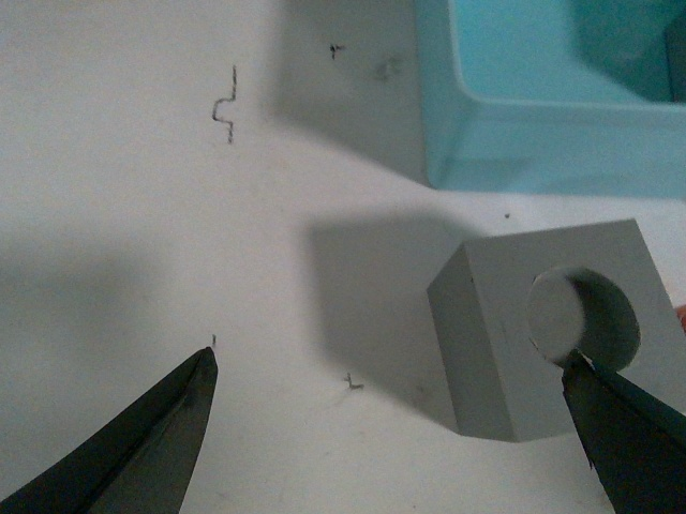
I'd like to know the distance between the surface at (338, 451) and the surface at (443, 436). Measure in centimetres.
I'd say 6.2 cm.
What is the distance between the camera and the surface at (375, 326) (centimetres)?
That's 27.0 cm.
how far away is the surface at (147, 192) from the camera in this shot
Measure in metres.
The surface at (147, 192) sits about 0.296 m away.
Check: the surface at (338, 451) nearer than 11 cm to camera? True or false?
false
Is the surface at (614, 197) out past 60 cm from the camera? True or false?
false
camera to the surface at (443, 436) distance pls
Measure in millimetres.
248 mm from the camera.
